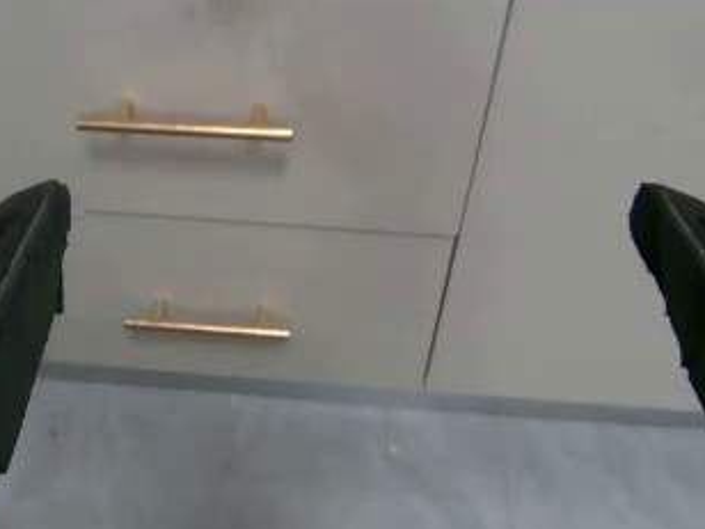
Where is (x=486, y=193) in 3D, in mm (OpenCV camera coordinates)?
(91, -49, 523)

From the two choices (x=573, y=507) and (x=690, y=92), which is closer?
(x=690, y=92)

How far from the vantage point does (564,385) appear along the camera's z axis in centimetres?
69.4

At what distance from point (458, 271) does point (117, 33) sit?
30.3 centimetres

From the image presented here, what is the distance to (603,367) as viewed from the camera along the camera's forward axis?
67.2cm

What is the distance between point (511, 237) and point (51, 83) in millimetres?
335

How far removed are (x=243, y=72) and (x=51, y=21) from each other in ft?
0.387

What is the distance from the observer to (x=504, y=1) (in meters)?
0.420

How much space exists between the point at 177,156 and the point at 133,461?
36.9cm

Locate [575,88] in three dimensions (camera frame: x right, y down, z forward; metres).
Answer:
(0.135, -0.108, 0.461)

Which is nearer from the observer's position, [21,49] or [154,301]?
[21,49]

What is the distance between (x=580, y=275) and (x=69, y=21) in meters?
0.404

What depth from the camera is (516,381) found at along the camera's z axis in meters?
0.688

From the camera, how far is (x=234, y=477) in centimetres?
73.8

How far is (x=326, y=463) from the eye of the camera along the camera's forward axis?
0.756 m

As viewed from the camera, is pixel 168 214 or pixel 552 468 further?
pixel 552 468

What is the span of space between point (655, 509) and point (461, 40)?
53.9 cm

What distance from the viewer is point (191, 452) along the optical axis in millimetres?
749

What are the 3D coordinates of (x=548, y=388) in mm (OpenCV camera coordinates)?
(174, 111, 697)

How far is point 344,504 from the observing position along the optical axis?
731 millimetres

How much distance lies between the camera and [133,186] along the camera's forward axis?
52.4 cm
